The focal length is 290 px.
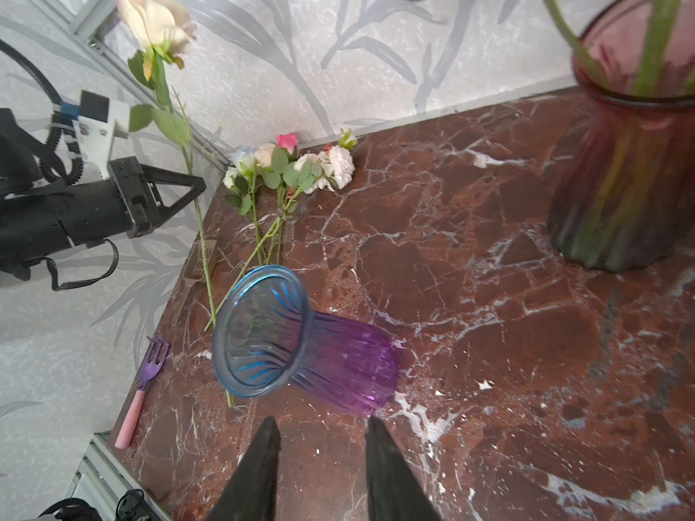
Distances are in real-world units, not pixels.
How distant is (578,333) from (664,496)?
126 mm

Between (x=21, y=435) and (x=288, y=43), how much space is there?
884 mm

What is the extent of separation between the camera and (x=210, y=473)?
1.469 ft

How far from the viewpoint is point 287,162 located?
2.122ft

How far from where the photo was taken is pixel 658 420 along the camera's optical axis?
0.281 meters

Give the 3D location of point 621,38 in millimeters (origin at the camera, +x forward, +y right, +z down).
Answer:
(212, 176, -135)

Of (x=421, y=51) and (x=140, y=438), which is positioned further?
(x=140, y=438)

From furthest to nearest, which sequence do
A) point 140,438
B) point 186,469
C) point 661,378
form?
1. point 140,438
2. point 186,469
3. point 661,378

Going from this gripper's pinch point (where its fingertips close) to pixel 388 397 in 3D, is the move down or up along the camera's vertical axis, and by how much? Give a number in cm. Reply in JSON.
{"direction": "down", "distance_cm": 10.2}

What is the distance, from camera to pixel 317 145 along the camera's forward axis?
66.9 centimetres

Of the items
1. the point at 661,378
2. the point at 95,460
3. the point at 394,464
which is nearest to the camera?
the point at 394,464

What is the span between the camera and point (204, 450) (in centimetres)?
47.1

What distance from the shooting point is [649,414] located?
0.932 ft

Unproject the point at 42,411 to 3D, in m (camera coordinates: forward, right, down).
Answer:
(0.545, -0.638, 0.296)

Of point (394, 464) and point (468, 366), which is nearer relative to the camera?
point (394, 464)

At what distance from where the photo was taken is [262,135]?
29.11 inches

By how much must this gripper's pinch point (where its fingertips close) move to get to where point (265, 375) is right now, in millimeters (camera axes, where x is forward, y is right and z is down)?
(142, -57, 38)

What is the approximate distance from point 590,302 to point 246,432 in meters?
0.479

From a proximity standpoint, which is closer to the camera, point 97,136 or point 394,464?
point 394,464

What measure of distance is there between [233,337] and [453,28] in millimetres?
500

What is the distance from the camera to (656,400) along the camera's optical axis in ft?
0.939

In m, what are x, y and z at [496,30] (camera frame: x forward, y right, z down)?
(0.441, 0.207, -0.304)

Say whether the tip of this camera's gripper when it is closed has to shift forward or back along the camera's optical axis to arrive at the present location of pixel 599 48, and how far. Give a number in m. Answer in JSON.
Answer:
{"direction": "forward", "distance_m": 0.120}

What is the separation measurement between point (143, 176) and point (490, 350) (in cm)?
42.9

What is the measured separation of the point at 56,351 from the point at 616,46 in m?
0.923

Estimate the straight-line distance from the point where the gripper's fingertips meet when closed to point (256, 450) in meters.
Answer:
0.023

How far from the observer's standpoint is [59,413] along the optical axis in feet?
1.868
